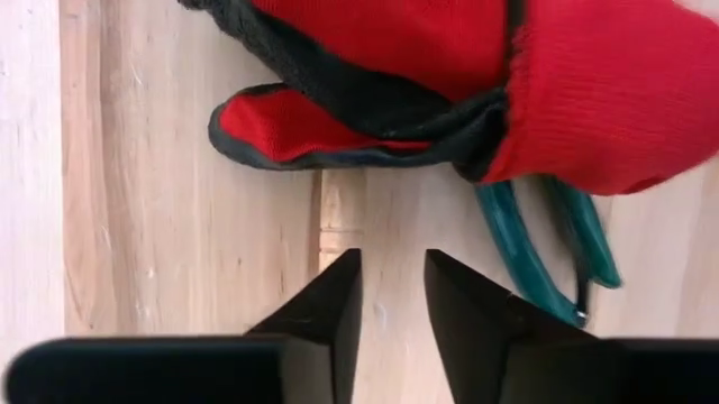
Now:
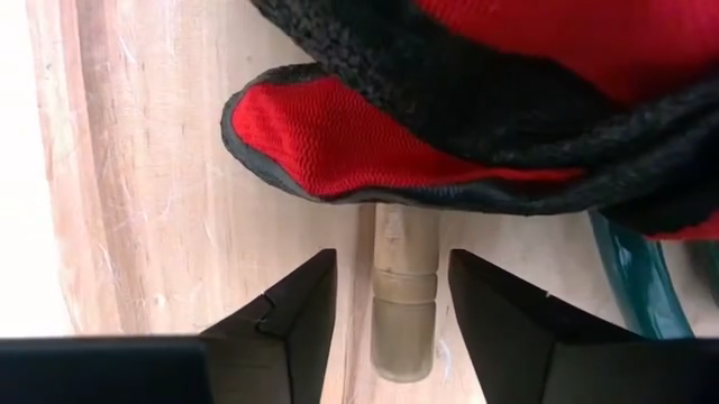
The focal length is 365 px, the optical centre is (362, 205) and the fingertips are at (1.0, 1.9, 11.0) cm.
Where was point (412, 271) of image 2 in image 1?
[345, 226]
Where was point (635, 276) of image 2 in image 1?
[510, 235]
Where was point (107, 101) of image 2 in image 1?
[118, 112]
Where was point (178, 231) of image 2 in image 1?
[168, 214]
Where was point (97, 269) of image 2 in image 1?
[97, 247]
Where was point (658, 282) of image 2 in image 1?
[523, 237]
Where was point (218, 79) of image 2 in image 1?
[205, 97]
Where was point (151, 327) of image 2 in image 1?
[141, 296]
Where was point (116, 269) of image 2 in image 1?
[114, 247]
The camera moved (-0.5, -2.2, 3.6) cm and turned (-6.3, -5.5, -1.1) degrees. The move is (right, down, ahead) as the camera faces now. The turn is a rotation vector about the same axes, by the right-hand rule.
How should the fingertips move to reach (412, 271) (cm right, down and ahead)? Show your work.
In image 1: (345, 226)
Lens distortion: small
Corrected for the turn = (345, 226) rotated by (6.3, 5.5, 1.1) degrees = (380, 186)
Parallax in y = 186 - 271 = -85 px
Pixels from centre = 186 - 205 = -19 px
Depth = (focal length × move down - pixels from centre × move ahead) / parallax = (365 × (-2.2) - (-19) × 3.6) / (-85) = (-803 - (-68.4)) / (-85) = -734.6 / (-85) = 8.6 cm
Right of the camera = (x - centre x) × depth / focal length = (412 - 362) × 8.6 / 365 = 1.2 cm
Down from the camera = (y - centre y) × depth / focal length = (271 - 205) × 8.6 / 365 = 1.6 cm
Offset = (right, down, depth) - fingertips = (1.2, 1.6, 8.6) - (1.0, 1.9, 11.0) = (0.2, -0.3, -2.4) cm
Between the fingers? maybe
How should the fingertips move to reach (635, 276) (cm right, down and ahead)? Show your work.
In image 1: (510, 235)
Lens distortion: small
Corrected for the turn = (510, 235) rotated by (6.3, 5.5, 1.1) degrees = (552, 199)
Parallax in x = 552 - 635 = -83 px
Pixels from centre = 552 - 362 = 190 px
Depth = (focal length × move right - pixels from centre × move ahead) / parallax = (365 × (-0.5) - 190 × 3.6) / (-83) = (-182.5 - 684) / (-83) = -866.5 / (-83) = 10.4 cm
Right of the camera = (x - centre x) × depth / focal length = (635 - 362) × 10.4 / 365 = 7.8 cm
Down from the camera = (y - centre y) × depth / focal length = (276 - 205) × 10.4 / 365 = 2.0 cm
Offset = (right, down, depth) - fingertips = (7.8, 2.0, 10.4) - (1.0, 1.9, 11.0) = (6.8, 0.1, -0.6) cm
Between the fingers? no
